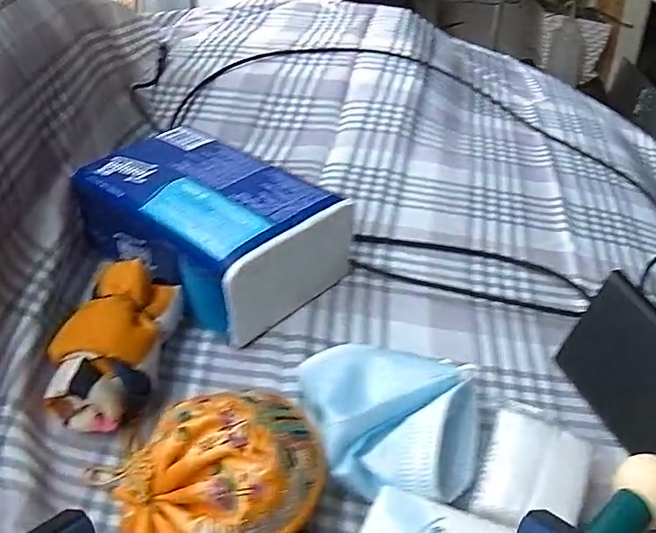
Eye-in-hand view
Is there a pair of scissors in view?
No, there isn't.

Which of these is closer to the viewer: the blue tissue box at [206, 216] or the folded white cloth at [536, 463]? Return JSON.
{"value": "folded white cloth"}

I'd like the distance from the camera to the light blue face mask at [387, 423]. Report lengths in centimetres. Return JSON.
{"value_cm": 27.2}

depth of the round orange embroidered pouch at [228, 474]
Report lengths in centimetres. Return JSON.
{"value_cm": 23.7}

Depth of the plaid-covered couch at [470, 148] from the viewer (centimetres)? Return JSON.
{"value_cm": 54.2}

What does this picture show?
Various small items, including a blue package, an orange pouch, folded cloth-like items and black cables, lie on a plaid fabric surface.

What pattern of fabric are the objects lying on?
On a plaid fabric.

